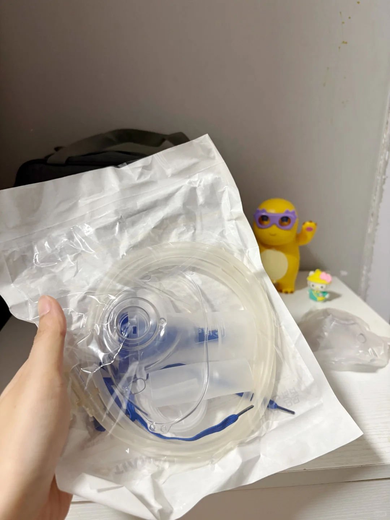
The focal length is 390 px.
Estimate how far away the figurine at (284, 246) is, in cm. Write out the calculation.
Opposite edges: (283, 199), (283, 293)
Physical span ≈ 15.1 cm
Span in pixels = 293 - 199 = 94 px
Distance = focal length × physical span / span in pixels = 390 × 15.1 / 94 = 62.6 cm
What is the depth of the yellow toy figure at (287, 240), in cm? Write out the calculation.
Opposite edges: (284, 199), (284, 293)
Physical span ≈ 15.0 cm
Span in pixels = 293 - 199 = 94 px
Distance = focal length × physical span / span in pixels = 390 × 15.0 / 94 = 62.2 cm
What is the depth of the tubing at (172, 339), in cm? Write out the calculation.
Opposite edges: (175, 242), (175, 461)
Physical span ≈ 15.0 cm
Span in pixels = 461 - 242 = 219 px
Distance = focal length × physical span / span in pixels = 390 × 15.0 / 219 = 26.7 cm
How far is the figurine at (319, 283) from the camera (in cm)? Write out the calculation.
Opposite edges: (319, 269), (319, 302)
Physical span ≈ 5.0 cm
Span in pixels = 302 - 269 = 33 px
Distance = focal length × physical span / span in pixels = 390 × 5.0 / 33 = 59.1 cm
